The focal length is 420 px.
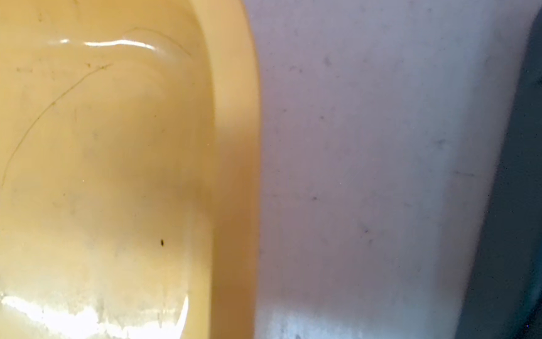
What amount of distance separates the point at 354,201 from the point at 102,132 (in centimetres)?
8.8

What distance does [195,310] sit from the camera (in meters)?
0.15

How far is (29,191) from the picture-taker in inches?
5.99

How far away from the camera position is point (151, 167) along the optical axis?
14.9 cm

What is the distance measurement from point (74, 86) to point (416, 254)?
125 mm

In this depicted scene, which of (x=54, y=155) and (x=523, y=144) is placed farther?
(x=54, y=155)

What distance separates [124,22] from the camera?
5.48 inches

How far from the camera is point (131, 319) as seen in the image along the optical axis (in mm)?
155

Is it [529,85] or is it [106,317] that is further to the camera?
[106,317]

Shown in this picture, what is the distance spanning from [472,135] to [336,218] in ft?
0.14

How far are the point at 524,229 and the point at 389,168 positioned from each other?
3.4 centimetres

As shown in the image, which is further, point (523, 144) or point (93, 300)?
point (93, 300)

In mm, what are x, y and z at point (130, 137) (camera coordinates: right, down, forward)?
(-51, -11, 148)

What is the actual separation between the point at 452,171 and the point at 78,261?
0.13 metres

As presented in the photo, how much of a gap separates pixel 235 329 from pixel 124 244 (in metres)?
0.08

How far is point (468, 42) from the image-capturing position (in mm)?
141

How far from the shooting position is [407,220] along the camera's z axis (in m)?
0.15

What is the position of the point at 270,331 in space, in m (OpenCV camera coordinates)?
(-0.002, 0.050, 0.152)

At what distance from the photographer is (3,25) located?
0.467 feet

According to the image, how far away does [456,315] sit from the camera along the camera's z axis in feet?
0.49

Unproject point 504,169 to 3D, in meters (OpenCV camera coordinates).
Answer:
(0.057, -0.001, 0.137)
